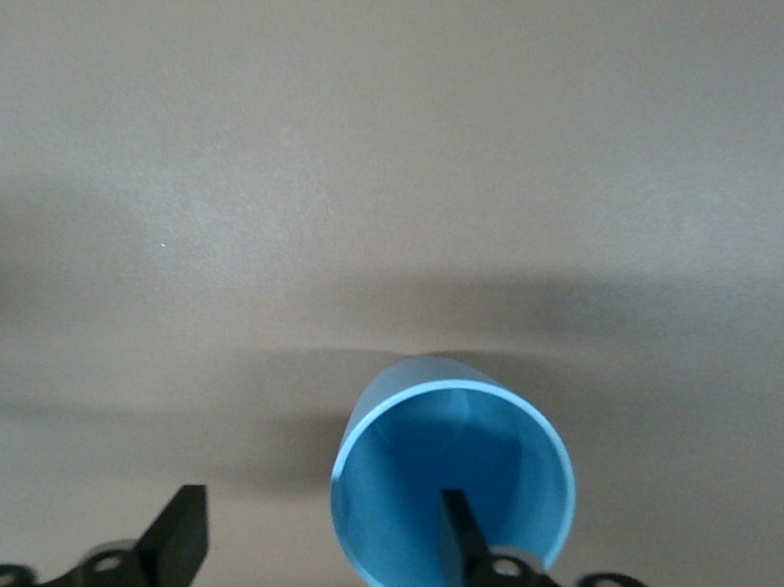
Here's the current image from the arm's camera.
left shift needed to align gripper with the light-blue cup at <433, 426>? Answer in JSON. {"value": false}
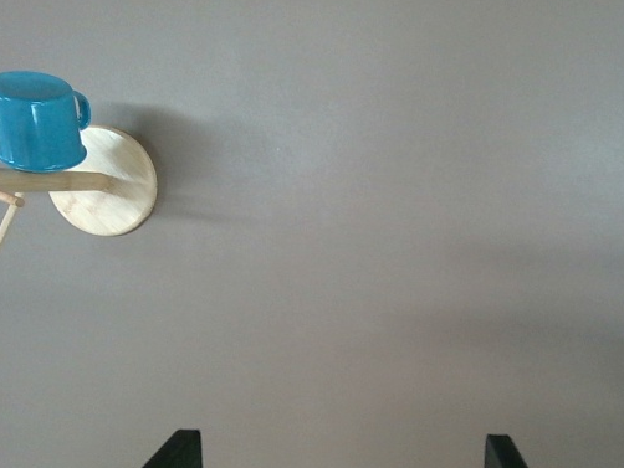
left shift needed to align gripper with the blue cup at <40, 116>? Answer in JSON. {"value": true}
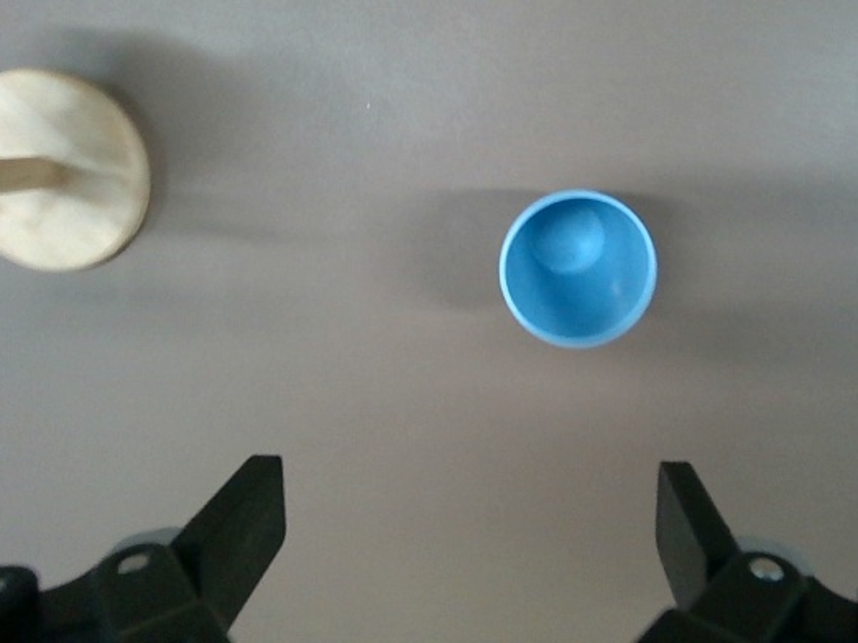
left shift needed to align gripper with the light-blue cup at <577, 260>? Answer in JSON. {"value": false}
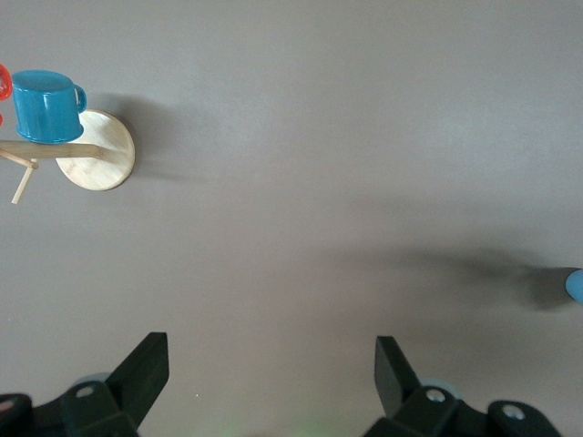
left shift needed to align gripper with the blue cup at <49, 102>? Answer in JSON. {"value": true}
